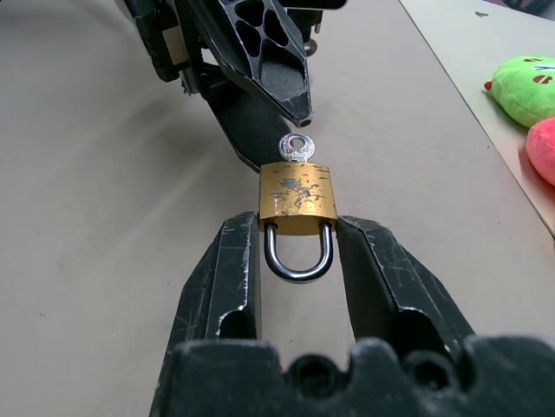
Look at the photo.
Q1. Set the gripper width for the padlock @ <297, 201>: how wide is it in cm? Just the number.
A1. 2.3

Q2. distance camera the thin U-shaped shackle
Report lengths in cm. Just the number.
A2. 9.7

Q3. In three-dimensional space, how far apart are the thin U-shaped shackle @ <296, 277> and the padlock @ <297, 201> in cm? Just the number.
A3. 2.2

